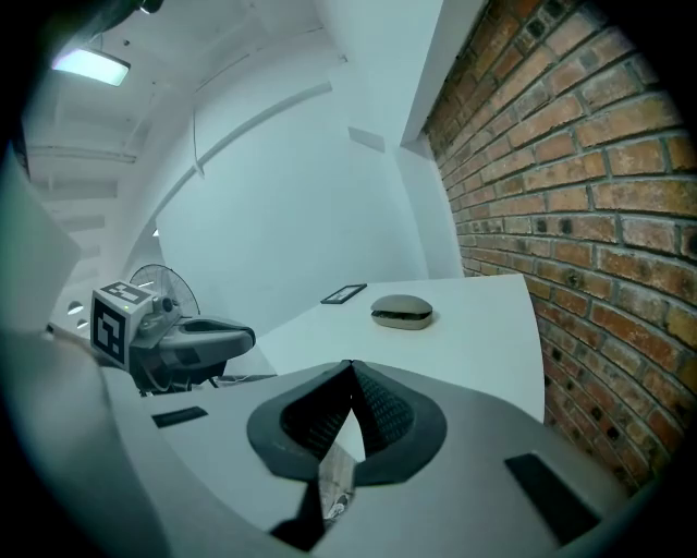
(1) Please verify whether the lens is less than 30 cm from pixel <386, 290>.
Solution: no
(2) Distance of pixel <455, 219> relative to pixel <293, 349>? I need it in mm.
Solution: 898 mm
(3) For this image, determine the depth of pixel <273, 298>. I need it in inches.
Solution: 43.9 in
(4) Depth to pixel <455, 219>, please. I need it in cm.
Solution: 71.3 cm
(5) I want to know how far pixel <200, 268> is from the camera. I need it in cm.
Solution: 115.8 cm
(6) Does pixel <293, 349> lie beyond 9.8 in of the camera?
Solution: yes
